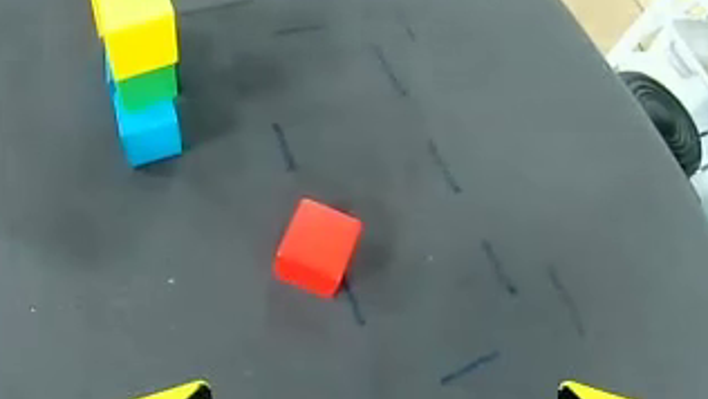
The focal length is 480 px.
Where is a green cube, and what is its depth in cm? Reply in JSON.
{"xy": [151, 88], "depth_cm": 18.7}
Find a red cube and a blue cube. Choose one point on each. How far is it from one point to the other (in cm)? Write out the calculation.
Red cube: at (314, 252), depth: about 20.2 cm
Blue cube: at (151, 137), depth: about 20.8 cm
Offset in the image plane: about 10.2 cm
Depth offset = 20.8 - 20.2 = 0.6 cm
Distance = sqrt(offset in the image plane^2 + depth offset^2) = sqrt(10.2^2 + 0.6^2) = 10.2 cm
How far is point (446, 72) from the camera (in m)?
0.309
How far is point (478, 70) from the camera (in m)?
0.319
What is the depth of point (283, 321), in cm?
21.3
